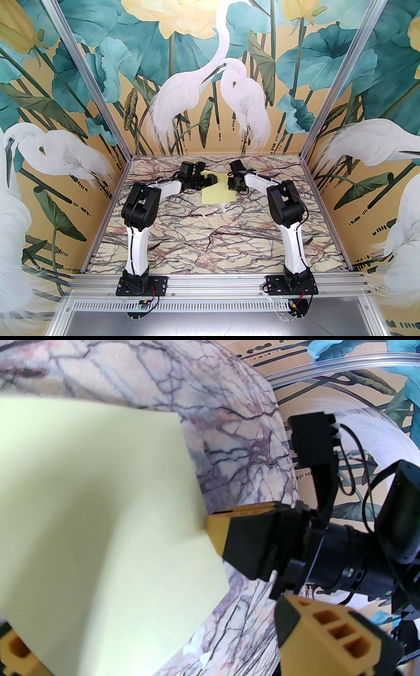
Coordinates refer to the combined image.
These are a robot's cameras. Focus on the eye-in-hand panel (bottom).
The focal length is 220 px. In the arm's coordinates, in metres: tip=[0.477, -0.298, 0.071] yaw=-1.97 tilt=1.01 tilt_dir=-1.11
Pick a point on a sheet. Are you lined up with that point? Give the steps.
Sheet: pixel (98, 523)
Where the gripper would land if lowered vertically: (114, 585)
Error right in the picture ≈ -0.014 m
Error up in the picture ≈ 0.040 m
Picture right, in the arm's axes = (cos(yaw), sin(yaw)) = (cos(-1.97), sin(-1.97)) = (-0.389, -0.921)
Picture up, in the arm's axes = (-sin(yaw), cos(yaw)) = (0.921, -0.389)
Move = error right * picture right + error up * picture up = -0.014 * (-0.389, -0.921) + 0.040 * (0.921, -0.389) = (0.042, -0.003) m
Target = tip + move = (0.477, -0.298) + (0.042, -0.003) = (0.519, -0.301) m
Distance to move = sqrt(0.042^2 + (-0.003)^2) = 0.042 m
Lined up (within 0.02 m)? 0.042 >= 0.02, so no
